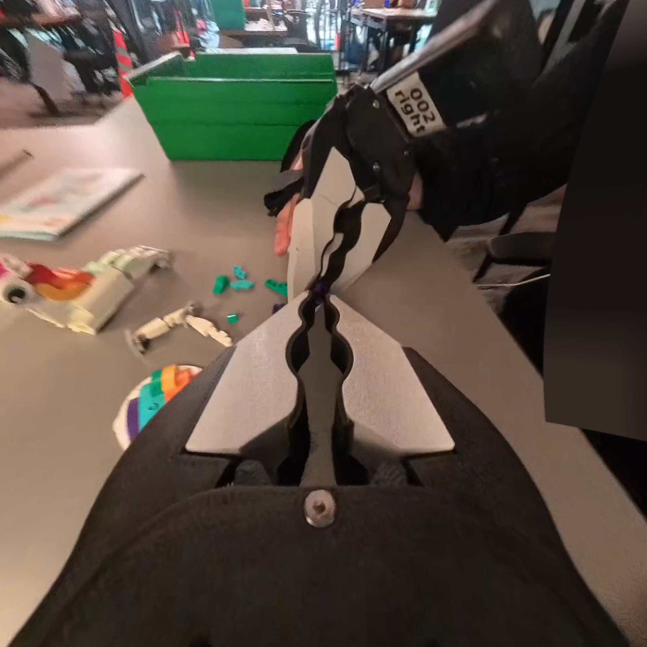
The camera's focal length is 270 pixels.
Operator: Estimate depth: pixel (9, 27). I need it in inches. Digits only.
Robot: 103
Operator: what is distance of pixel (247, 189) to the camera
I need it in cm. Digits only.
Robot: 38
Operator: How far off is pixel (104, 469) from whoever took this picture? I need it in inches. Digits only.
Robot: 6
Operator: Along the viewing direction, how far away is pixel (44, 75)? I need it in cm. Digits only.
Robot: 285
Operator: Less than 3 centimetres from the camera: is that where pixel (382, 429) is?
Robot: No.
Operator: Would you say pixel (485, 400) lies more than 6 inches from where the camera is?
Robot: Yes.
